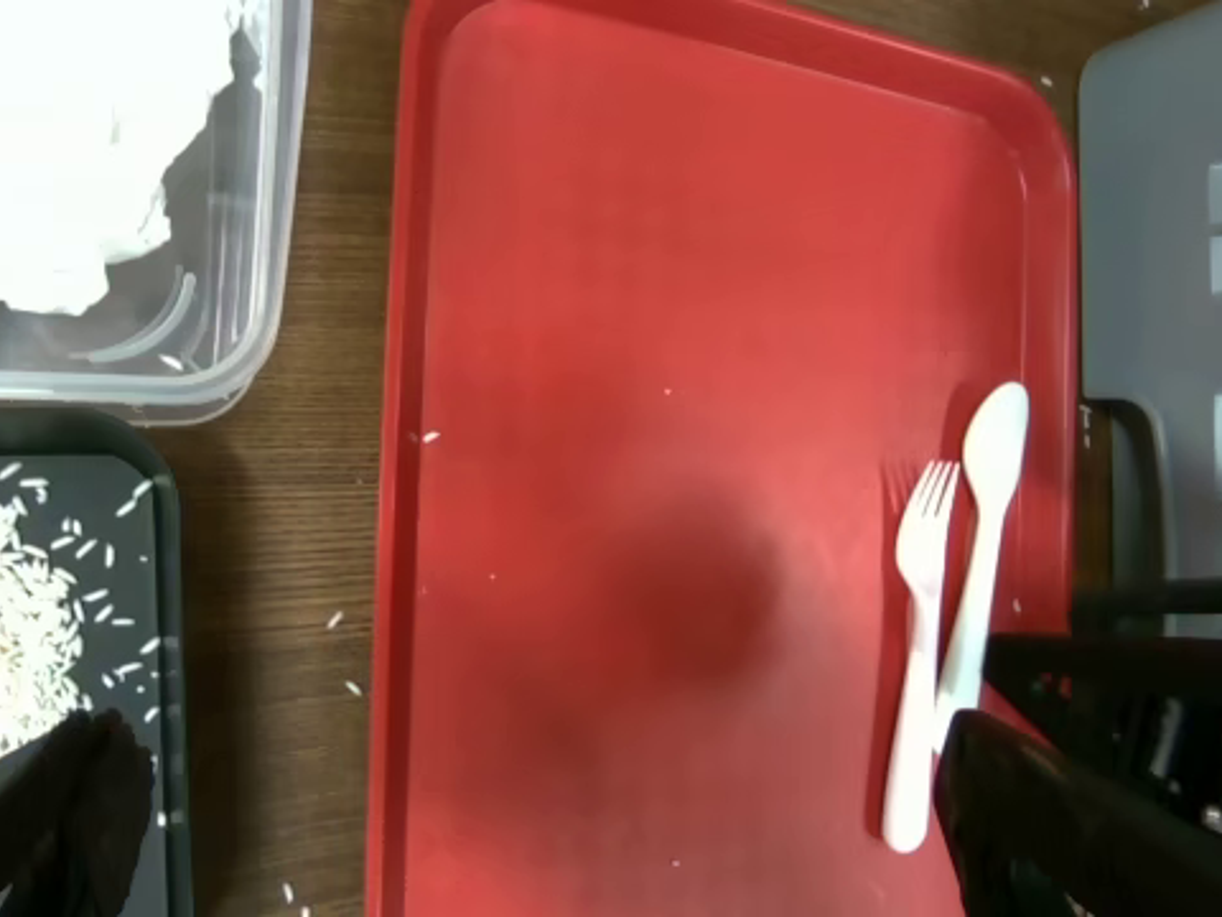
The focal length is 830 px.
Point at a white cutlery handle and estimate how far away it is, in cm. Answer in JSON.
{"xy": [907, 803], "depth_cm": 32.9}
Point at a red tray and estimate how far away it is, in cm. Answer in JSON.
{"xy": [731, 276], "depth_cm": 31.5}
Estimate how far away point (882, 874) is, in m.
0.334
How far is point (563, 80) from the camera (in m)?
0.292
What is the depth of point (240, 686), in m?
0.253
